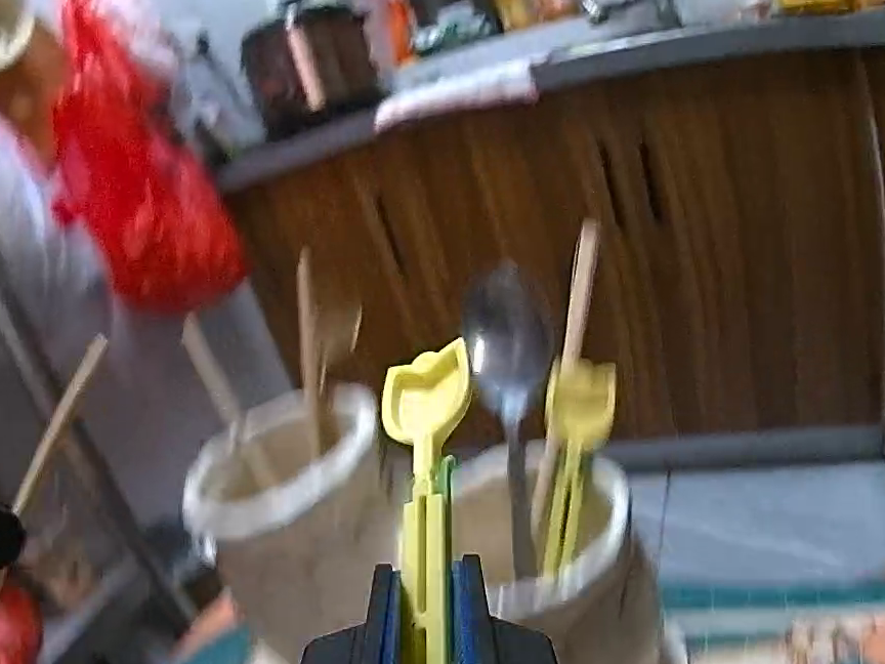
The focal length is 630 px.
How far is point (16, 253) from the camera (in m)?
0.621
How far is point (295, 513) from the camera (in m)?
0.201
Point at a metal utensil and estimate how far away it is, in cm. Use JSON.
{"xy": [506, 330], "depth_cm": 23.1}
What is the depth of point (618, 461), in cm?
119.7
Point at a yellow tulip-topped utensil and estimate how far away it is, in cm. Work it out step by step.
Pixel: (580, 390)
Edges: (578, 540), (581, 361)
Size in the image = √((581 − 578)² + (540 − 361)²) = 179 px
Real size ≈ 6.4 cm
Distance from the camera = focal length × real size ÷ size in the image = 630 × 6.4 ÷ 179 = 22.5 cm
